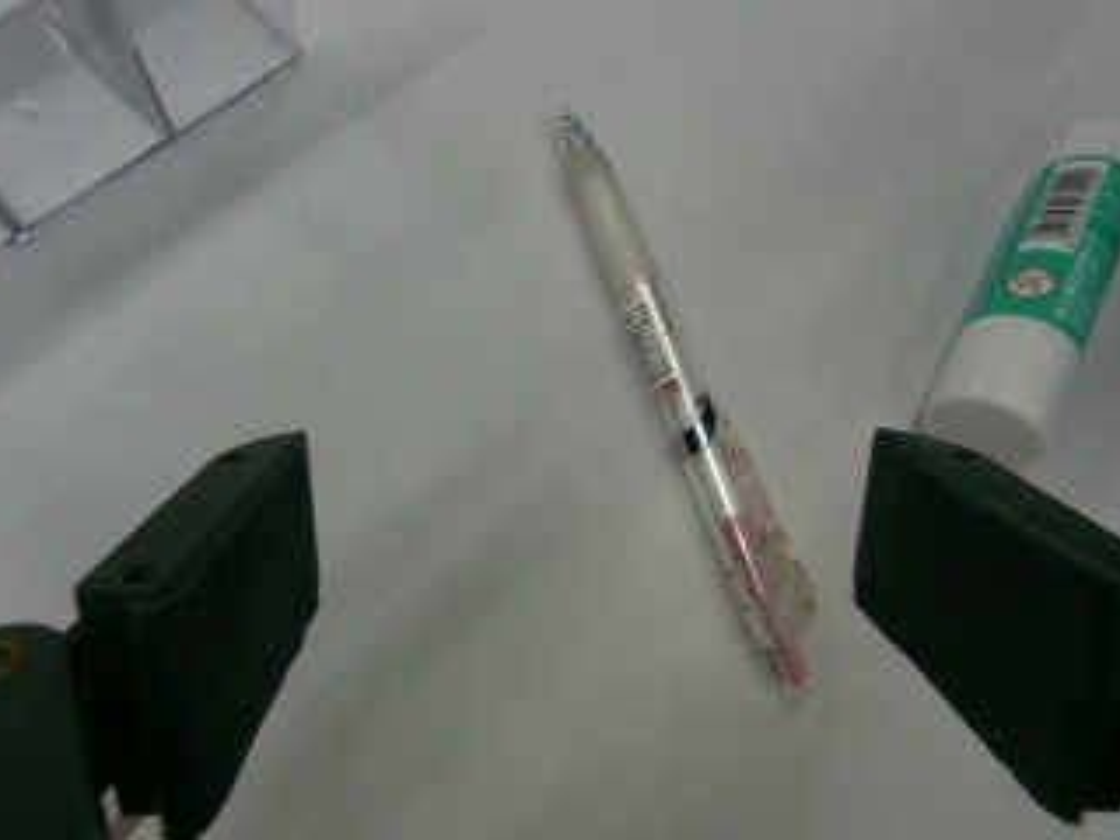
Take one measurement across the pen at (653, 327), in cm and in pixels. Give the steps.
Physical span ~ 15.0 cm
Edge pixels: (561, 119), (809, 679)
Span in pixels = sqrt((809 - 561)**2 + (679 - 119)**2) = 612 px
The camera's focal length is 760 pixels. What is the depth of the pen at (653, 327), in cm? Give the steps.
Depth = focal length * physical span / span in pixels = 760 * 15.0 / 612 = 18.6 cm
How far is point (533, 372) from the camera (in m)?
0.179
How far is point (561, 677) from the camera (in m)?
0.157
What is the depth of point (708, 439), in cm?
17.4
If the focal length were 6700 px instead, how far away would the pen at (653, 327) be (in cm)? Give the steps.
Depth = focal length * physical span / span in pixels = 6700 * 15.0 / 612 = 164.2 cm
